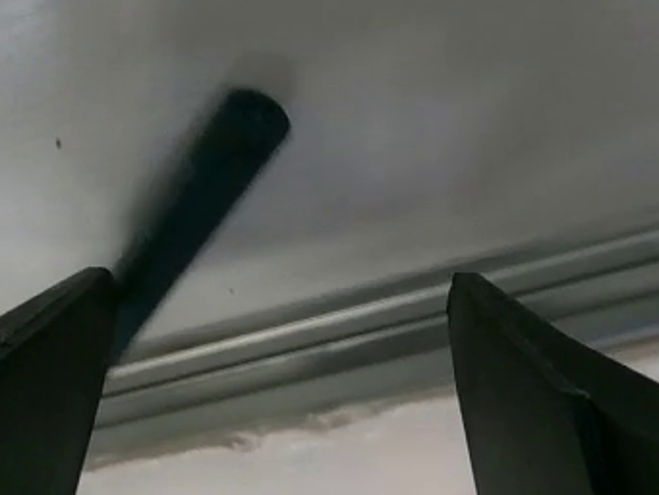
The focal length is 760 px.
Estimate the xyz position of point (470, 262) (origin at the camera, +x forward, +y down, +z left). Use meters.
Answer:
(0.174, 0.003, -0.032)

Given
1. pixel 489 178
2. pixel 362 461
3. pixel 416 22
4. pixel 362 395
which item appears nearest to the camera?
pixel 416 22

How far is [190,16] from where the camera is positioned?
119 millimetres

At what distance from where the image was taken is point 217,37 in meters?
0.123

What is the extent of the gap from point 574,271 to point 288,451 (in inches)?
3.92

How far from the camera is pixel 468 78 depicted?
0.133m

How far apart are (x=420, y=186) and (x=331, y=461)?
0.365ft

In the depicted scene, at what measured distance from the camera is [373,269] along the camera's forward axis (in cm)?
17.3

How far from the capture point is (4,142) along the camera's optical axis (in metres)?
0.137

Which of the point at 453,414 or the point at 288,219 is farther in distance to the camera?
the point at 453,414

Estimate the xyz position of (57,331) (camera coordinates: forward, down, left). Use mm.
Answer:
(119, 13, 43)

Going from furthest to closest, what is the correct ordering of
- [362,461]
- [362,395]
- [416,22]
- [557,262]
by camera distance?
[362,461], [362,395], [557,262], [416,22]

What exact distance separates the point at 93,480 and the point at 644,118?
18.1cm

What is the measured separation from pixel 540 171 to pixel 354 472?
0.412 feet

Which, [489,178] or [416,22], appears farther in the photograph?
[489,178]

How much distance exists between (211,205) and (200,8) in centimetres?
4.2

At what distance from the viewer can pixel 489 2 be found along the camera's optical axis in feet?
0.399

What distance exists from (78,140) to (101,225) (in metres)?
0.023

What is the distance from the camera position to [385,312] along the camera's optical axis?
188 mm

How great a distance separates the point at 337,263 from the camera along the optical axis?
0.561ft

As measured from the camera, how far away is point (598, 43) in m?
0.130

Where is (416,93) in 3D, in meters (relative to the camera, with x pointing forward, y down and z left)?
(0.135, -0.028, -0.016)

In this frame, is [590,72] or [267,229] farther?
[267,229]
